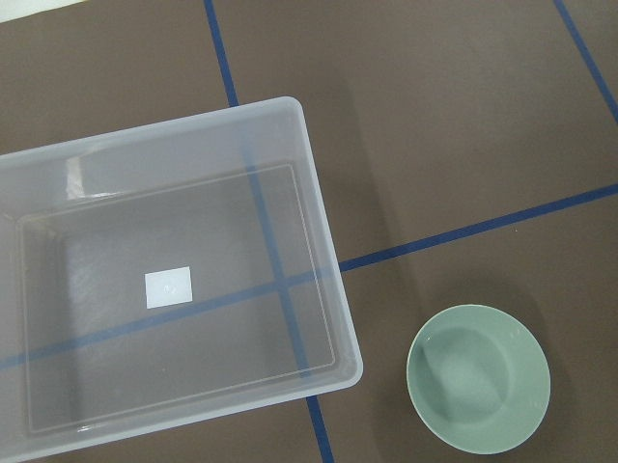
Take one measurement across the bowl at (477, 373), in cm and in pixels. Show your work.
Real size: about 12.2 cm
Edge pixels: (407, 379), (549, 379)
Apparent size = 549 - 407 = 142 px
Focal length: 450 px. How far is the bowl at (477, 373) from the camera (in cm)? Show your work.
Depth = focal length * real size / apparent size = 450 * 12.2 / 142 = 38.7 cm
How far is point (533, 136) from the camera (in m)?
0.49
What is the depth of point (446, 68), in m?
0.51
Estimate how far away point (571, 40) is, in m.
0.52
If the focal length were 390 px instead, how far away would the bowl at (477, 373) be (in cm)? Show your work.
Depth = focal length * real size / apparent size = 390 * 12.2 / 142 = 33.5 cm
